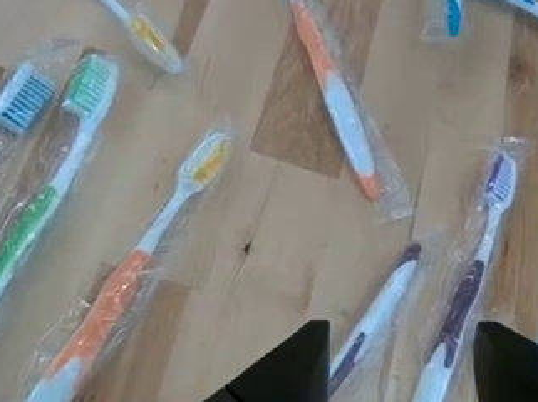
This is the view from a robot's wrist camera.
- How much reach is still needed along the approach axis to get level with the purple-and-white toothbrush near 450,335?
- That'd be 5.3 in.
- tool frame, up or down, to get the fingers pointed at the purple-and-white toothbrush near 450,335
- Move down.
